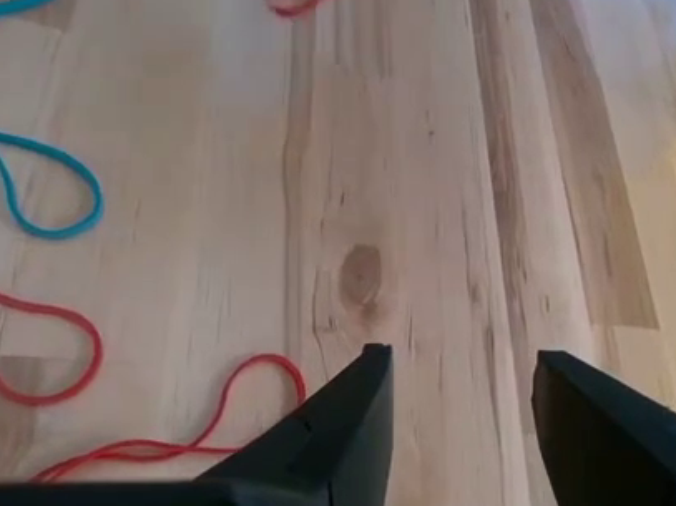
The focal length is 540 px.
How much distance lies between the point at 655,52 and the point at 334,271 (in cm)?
29.3

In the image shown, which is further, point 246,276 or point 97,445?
point 246,276

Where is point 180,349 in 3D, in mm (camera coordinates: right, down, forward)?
(-50, 31, 182)

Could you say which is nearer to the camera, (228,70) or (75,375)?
(75,375)

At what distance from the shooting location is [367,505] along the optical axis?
7.7 centimetres

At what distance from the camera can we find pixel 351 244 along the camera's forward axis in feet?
0.706

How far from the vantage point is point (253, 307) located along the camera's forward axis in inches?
7.65

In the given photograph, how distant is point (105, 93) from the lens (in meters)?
0.215

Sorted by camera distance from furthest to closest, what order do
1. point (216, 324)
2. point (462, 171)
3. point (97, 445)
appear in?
point (462, 171) → point (216, 324) → point (97, 445)

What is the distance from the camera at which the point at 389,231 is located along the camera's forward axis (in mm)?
223

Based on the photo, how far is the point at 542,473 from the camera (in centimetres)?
19.3

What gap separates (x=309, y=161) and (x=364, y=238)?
0.129ft

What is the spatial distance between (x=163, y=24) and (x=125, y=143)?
62mm

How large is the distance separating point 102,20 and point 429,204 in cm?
14.9

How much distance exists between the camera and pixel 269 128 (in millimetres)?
229

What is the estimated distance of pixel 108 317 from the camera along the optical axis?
0.594 ft

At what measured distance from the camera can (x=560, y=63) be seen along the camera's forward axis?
0.305m

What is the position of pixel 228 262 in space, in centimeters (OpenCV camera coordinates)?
(-3.8, 0.4, 19.9)

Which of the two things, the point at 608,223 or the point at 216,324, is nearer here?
the point at 216,324

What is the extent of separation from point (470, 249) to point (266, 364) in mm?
100

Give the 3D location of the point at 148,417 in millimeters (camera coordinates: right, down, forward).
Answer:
(-57, 50, 171)

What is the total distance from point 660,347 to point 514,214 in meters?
0.095

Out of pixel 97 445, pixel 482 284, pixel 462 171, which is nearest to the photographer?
pixel 97 445
